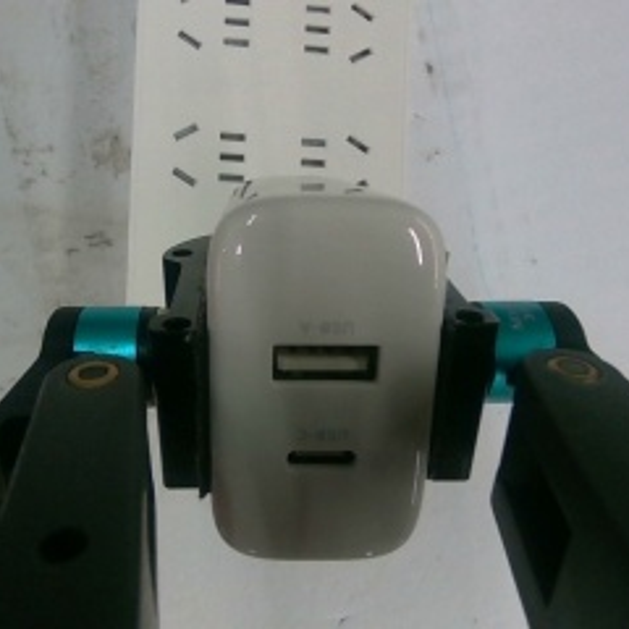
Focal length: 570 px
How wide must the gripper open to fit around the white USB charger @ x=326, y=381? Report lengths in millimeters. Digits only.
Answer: 35
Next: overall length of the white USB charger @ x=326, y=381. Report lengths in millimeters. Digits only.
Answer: 60
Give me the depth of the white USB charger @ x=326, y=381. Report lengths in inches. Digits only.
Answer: 3.5
